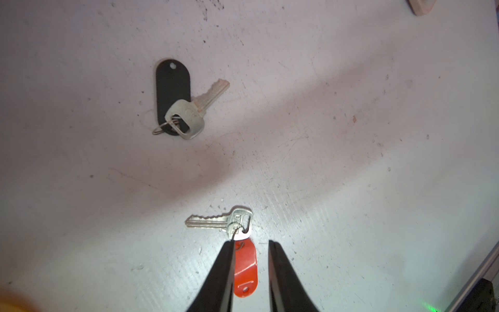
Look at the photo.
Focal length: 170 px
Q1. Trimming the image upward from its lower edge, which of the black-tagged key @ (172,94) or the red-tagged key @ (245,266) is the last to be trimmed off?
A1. the black-tagged key

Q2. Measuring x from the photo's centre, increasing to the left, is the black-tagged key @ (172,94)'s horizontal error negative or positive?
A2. positive

